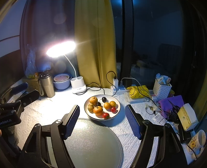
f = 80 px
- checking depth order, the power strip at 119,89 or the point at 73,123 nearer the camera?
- the point at 73,123
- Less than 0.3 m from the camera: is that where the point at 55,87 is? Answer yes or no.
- no
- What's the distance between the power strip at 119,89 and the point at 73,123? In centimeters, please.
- 44.8 cm
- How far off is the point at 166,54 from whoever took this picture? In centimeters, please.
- 45.4 cm
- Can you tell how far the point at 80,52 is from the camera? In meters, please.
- 0.447 m
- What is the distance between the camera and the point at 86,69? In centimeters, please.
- 51.5 cm
